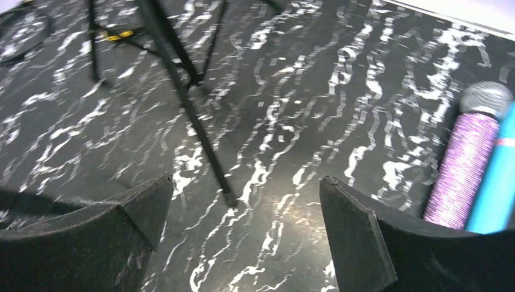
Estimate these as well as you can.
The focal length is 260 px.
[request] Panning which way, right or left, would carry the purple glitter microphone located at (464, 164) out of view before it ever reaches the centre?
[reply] Left.
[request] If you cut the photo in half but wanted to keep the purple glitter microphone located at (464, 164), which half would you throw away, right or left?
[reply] Left.
